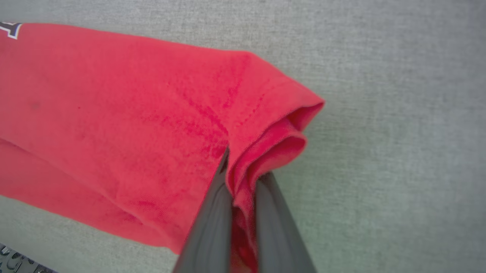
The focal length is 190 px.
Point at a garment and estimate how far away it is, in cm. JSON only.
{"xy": [127, 107], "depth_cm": 12.7}
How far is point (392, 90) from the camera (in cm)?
9.8
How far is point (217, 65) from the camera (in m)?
0.110
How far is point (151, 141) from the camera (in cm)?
12.4
